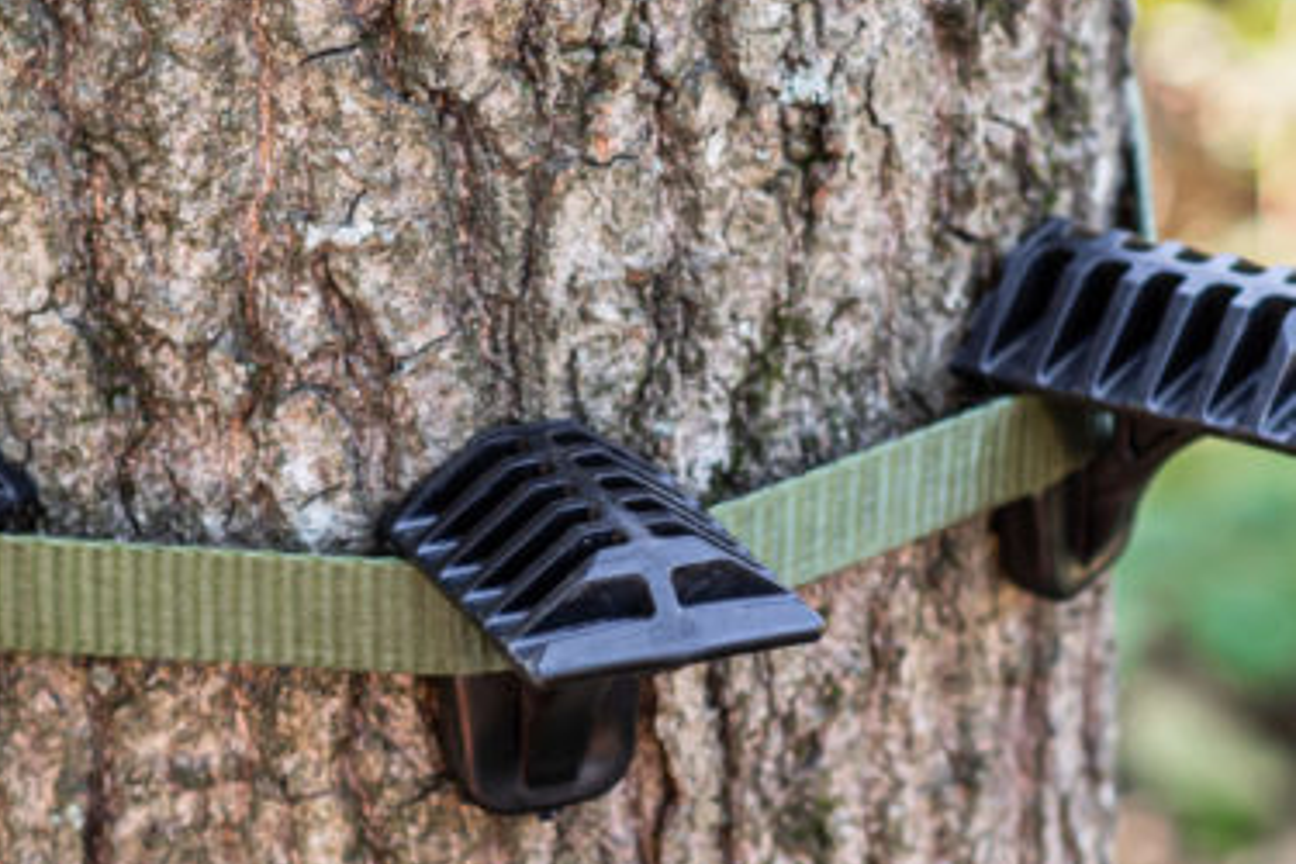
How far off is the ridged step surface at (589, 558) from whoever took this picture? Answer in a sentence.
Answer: The camera is 631 millimetres from the ridged step surface at (589, 558).
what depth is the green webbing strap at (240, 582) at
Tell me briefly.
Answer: Depth: 690 millimetres.
